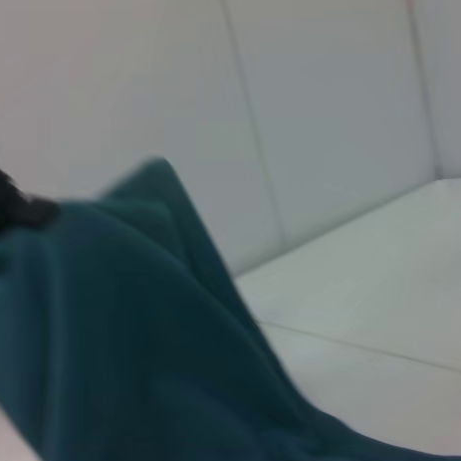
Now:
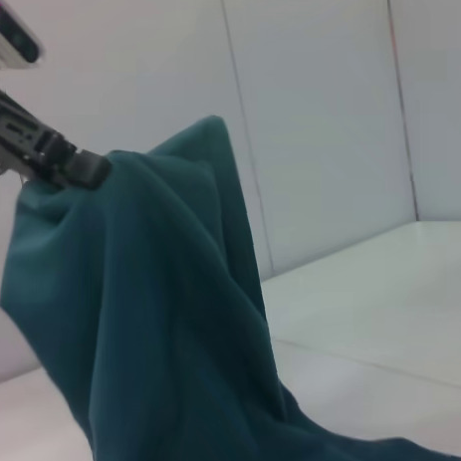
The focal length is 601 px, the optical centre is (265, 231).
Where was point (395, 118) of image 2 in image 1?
[408, 68]
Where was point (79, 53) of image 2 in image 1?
[45, 16]
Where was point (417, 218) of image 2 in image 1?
[438, 175]
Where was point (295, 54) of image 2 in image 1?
[292, 2]
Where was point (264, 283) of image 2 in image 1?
[274, 261]
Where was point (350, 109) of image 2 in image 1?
[358, 60]
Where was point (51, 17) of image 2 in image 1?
out of view
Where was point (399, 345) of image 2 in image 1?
[436, 332]
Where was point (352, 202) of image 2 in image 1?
[366, 164]
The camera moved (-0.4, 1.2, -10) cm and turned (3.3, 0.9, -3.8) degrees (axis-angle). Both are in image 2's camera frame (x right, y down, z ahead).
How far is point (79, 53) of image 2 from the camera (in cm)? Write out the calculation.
Same point in image 1: (45, 16)
Lens distortion: small
With the camera's turn undone = (45, 16) rotated by (-3.3, -0.9, 3.8) degrees = (52, 39)
Shift in x = 52 - 79 = -27 px
Pixels from centre = 52 - 265 = -213 px
Depth = (focal length × move right - pixels from centre × move ahead) / shift = (601 × (-0.4) - (-213) × (-10)) / (-27) = (-240.4 - 2130) / (-27) = -2370.4 / (-27) = 87.8 cm
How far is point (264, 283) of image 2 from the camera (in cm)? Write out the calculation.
Same point in image 1: (274, 261)
Lens distortion: small
With the camera's turn undone = (274, 261) rotated by (-3.3, -0.9, 3.8) degrees = (261, 296)
Shift in y = 296 - 283 = 13 px
Pixels from centre = 296 - 231 = 65 px
Depth = (focal length × move down - pixels from centre × move ahead) / shift = (601 × 1.2 - 65 × (-10)) / 13 = (721.2 - (-650)) / 13 = 1371.2 / 13 = 105.5 cm
